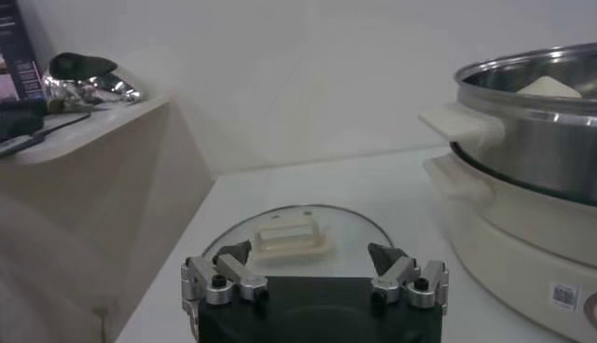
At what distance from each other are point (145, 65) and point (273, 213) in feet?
1.434

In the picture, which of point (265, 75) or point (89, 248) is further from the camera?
point (89, 248)

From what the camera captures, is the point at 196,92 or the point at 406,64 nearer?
the point at 406,64

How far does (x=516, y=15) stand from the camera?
1.872ft

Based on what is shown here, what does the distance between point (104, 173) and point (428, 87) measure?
794 millimetres

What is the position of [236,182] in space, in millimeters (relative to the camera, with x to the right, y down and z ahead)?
(-141, 21, 680)

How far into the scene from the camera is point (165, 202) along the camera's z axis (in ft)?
2.606

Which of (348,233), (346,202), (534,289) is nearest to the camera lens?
(534,289)

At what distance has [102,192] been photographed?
2.602 ft

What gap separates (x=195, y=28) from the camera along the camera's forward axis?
621mm

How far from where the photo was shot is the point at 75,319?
1.001 meters

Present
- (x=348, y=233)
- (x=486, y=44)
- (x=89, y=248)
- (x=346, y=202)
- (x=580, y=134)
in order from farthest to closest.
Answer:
(x=89, y=248), (x=486, y=44), (x=346, y=202), (x=348, y=233), (x=580, y=134)

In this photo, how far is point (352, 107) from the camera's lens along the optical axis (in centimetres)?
66.7

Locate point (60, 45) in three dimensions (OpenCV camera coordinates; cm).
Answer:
(-51.5, -27.4, 65.1)

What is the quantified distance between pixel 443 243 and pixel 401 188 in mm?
157

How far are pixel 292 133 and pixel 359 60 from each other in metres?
0.211

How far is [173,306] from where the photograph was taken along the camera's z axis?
0.388 m

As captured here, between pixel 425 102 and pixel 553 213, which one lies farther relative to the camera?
pixel 425 102

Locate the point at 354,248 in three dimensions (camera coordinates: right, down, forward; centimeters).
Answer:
(7.7, 10.7, 43.3)

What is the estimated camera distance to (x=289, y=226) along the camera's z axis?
1.292 ft

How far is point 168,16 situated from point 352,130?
447mm

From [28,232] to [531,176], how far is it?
115.1 cm

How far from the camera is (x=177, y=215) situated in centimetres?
80.9
